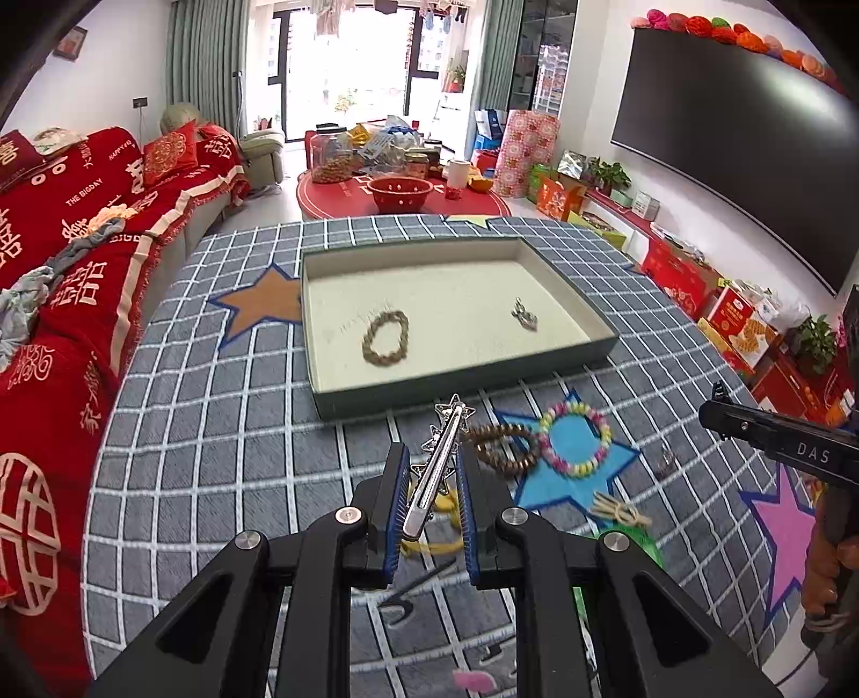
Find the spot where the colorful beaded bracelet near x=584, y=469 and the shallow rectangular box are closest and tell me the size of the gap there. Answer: 3cm.
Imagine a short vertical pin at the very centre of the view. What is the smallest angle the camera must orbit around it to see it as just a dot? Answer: 47°.
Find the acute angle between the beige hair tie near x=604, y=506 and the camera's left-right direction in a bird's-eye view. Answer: 30°.
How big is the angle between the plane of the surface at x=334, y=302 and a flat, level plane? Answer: 1°.
